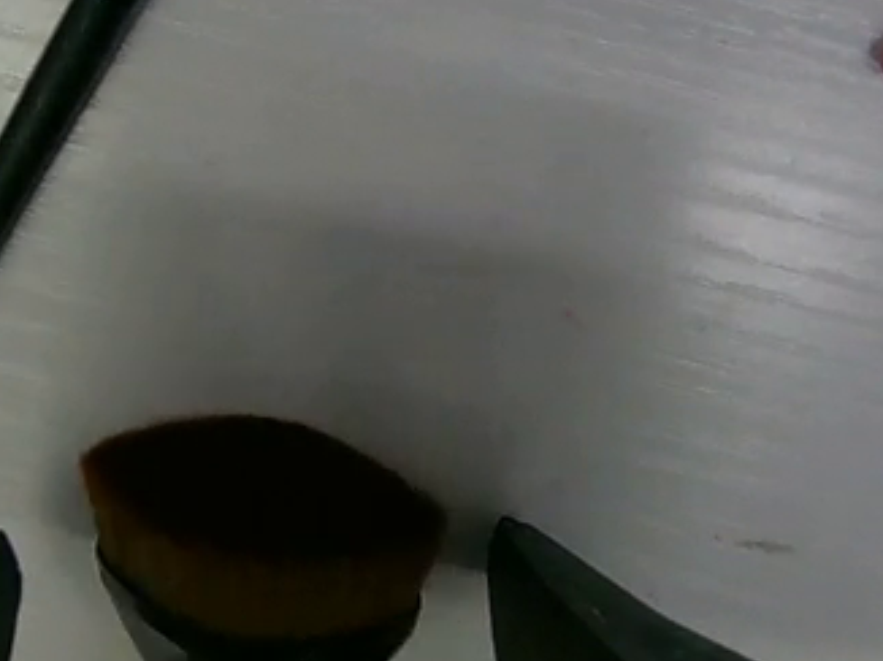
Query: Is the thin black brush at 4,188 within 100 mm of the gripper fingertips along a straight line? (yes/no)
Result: Yes
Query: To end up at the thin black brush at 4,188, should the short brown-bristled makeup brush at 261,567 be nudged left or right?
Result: Left
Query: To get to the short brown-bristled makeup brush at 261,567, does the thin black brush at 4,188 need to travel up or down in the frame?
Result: Down
